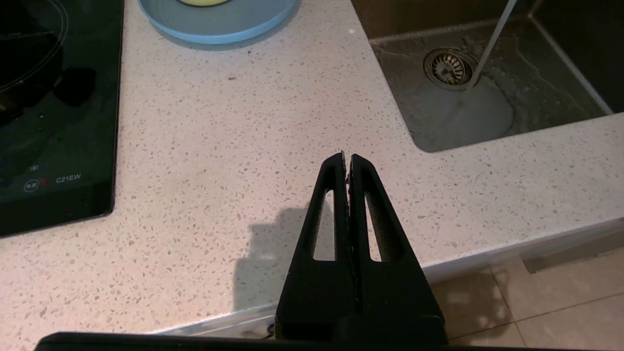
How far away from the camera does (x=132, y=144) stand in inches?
12.26

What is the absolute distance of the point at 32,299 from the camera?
0.819 feet

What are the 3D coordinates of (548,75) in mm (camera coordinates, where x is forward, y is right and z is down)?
(663, 490, -218)

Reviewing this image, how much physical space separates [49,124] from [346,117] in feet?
0.982

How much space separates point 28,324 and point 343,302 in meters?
0.289

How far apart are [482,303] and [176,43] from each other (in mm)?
1211

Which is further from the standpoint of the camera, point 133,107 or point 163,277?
point 133,107

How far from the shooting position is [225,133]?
317 mm

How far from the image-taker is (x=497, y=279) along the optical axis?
115.3 centimetres

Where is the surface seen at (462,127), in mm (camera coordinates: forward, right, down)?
(611, 285, -99)

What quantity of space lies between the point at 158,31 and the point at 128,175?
0.190 metres

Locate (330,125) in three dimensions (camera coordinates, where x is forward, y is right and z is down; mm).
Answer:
(324, 17, -55)

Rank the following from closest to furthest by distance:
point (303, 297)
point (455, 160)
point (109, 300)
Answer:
point (303, 297)
point (109, 300)
point (455, 160)

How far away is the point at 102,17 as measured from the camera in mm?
384

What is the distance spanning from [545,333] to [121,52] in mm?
1383

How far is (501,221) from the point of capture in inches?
11.24

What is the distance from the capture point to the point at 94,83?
1.114 feet

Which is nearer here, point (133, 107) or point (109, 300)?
point (109, 300)

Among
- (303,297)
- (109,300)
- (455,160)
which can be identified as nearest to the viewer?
(303,297)

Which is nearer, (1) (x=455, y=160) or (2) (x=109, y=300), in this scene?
(2) (x=109, y=300)

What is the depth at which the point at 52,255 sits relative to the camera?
0.265 meters

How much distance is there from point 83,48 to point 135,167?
0.178 metres

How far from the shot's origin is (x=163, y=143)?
312mm
